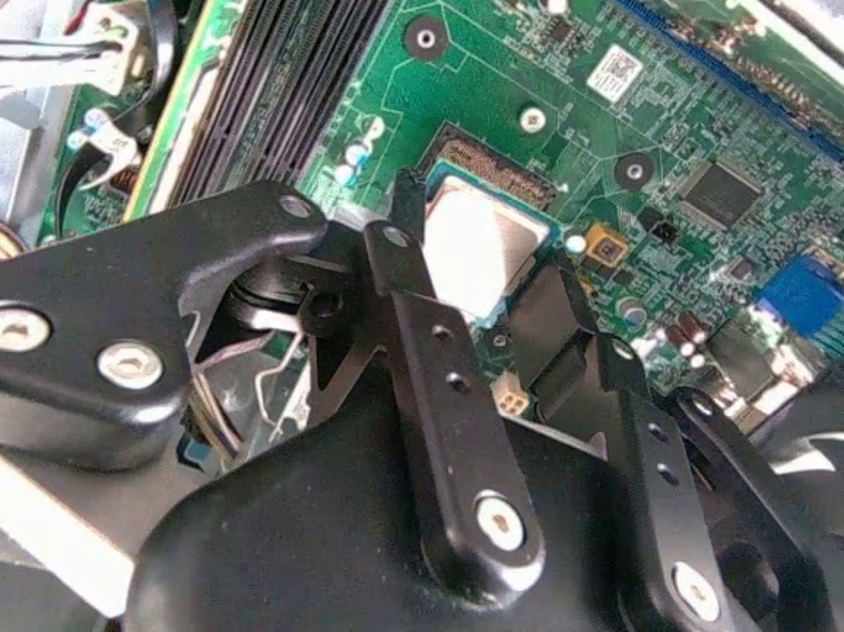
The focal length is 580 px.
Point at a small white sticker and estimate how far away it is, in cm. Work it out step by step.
Location: (618, 70)
Edges: (599, 62), (631, 86)
Size in pixels = sqrt((631 - 599)^2 + (86 - 62)^2) = 40 px
Actual size ≈ 1.2 cm
Depth = focal length * actual size / size in pixels = 580 * 1.2 / 40 = 17.4 cm
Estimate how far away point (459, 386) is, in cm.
8.1
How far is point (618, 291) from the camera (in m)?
0.202
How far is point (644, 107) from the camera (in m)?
0.171
